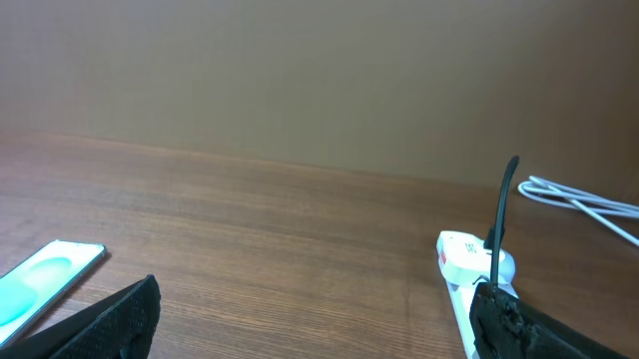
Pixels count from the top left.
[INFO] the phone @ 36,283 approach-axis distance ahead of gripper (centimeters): 16.8
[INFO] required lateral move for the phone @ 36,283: left
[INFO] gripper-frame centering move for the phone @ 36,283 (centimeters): 27.5 left, then 15.3 down
